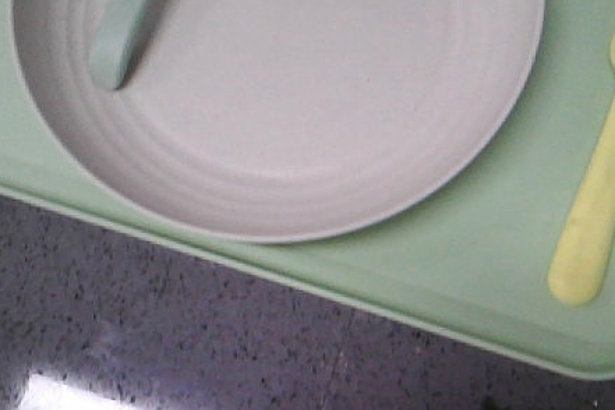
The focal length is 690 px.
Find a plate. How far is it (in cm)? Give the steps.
Position in the image: (300, 101)
Edges: (35, 103), (513, 103)
Size in pixels = 513 − 35 = 478 px
Actual size ≈ 19.7 cm
Depth = focal length × actual size / size in pixels = 690 × 19.7 / 478 = 28.4 cm
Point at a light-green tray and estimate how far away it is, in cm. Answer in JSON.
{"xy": [456, 268], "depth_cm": 29.8}
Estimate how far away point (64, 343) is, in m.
0.300
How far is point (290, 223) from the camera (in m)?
0.287
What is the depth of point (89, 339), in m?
0.300
